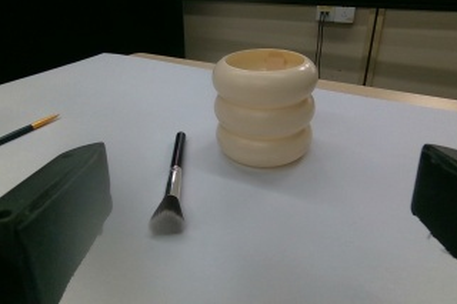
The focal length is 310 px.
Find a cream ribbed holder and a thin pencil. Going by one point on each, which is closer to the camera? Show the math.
Cream ribbed holder: pixel (264, 79), depth ~ 26.7 cm
Thin pencil: pixel (13, 136), depth ~ 38.1 cm
Compare the depths: 26.7 < 38.1
Closer: cream ribbed holder
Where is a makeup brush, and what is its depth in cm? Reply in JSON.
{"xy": [166, 224], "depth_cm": 24.7}
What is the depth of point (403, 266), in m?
0.21
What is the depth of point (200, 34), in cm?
184.5
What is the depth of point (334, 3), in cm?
110.9
